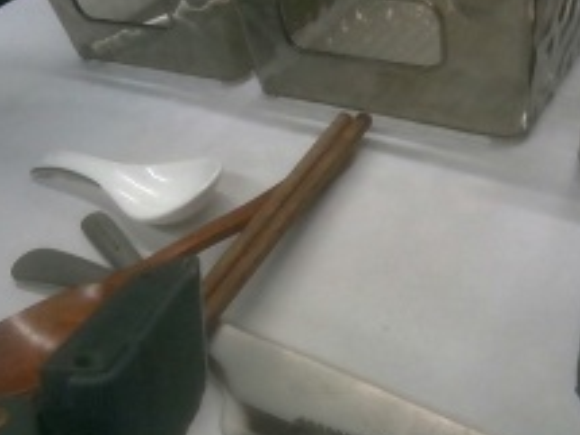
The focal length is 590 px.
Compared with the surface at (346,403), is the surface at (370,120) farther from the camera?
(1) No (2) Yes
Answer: 2
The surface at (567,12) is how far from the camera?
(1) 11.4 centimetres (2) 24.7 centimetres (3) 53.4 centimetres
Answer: 2
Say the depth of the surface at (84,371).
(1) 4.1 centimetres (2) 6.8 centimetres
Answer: 2
